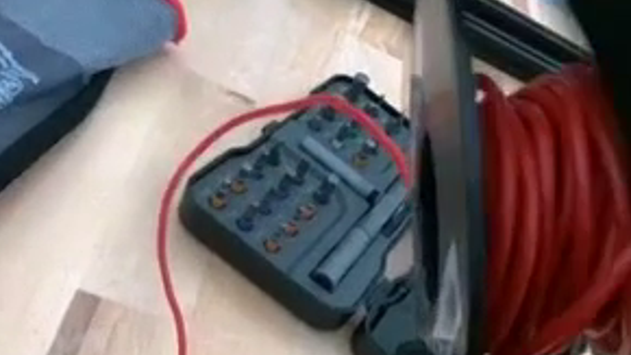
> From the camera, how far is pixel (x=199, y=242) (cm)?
31.0
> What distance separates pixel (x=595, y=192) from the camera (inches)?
3.7
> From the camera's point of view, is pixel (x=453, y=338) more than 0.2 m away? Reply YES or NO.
NO
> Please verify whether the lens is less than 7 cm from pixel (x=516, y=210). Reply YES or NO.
NO
